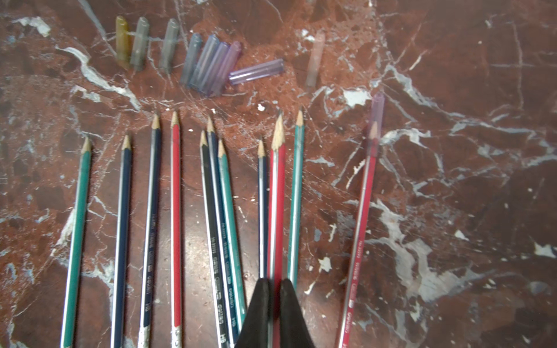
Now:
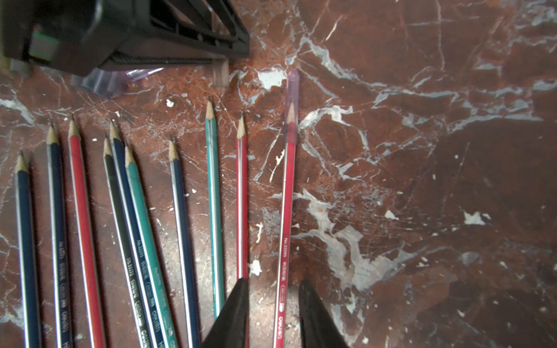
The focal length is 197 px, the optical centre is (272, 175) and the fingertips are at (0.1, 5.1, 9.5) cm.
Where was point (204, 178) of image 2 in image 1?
[286, 177]
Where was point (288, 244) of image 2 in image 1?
[361, 248]
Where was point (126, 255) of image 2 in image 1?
[211, 234]
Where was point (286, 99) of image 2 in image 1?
[369, 117]
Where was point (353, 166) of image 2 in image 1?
[427, 185]
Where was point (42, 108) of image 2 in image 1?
[149, 97]
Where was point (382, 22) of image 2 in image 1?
[464, 59]
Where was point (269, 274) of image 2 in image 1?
[338, 272]
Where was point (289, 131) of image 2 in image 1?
[372, 146]
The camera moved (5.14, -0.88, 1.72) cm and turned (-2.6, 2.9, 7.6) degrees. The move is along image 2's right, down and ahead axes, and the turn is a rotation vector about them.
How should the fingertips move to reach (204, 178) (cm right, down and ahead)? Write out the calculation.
Same point in image 1: (286, 177)
Lens distortion: small
With the camera's turn undone = (286, 177) rotated by (2.6, -2.9, -7.6) degrees = (276, 167)
Disparity in x = 276 − 204 = 72 px
Pixels from centre = 276 − 272 = 4 px
Depth = (focal length × move right − pixels from centre × move ahead) / disparity = (197 × 5.14 − 4 × 1.72) / 72 = (1012.58 − 6.88) / 72 = 1005.7 / 72 = 14.0 cm
Right of the camera = (x − centre x) × depth / focal length = (204 − 272) × 14.0 / 197 = -4.8 cm
Down from the camera = (y − centre y) × depth / focal length = (178 − 175) × 14.0 / 197 = 0.2 cm
Offset = (right, down, depth) − fingertips = (-4.8, 0.2, 14.0) − (0.1, 5.1, 9.5) = (-4.9, -4.9, 4.5) cm
Is that point where the fingertips would close? no
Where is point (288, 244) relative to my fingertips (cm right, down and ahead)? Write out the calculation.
Same point in image 1: (361, 248)
Lens distortion: small
With the camera's turn undone = (361, 248) rotated by (2.6, -2.9, -7.6) degrees = (356, 225)
Disparity in x = 356 − 288 = 68 px
Pixels from centre = 356 − 272 = 84 px
Depth = (focal length × move right − pixels from centre × move ahead) / disparity = (197 × 5.14 − 84 × 1.72) / 68 = (1012.58 − 144.48) / 68 = 868.1 / 68 = 12.8 cm
Right of the camera ≈ 1.0 cm
Down from the camera ≈ 4.2 cm
Offset = (right, down, depth) − fingertips = (1.0, 4.2, 12.8) − (0.1, 5.1, 9.5) = (0.9, -0.9, 3.3) cm
Is that point where the fingertips would close? no
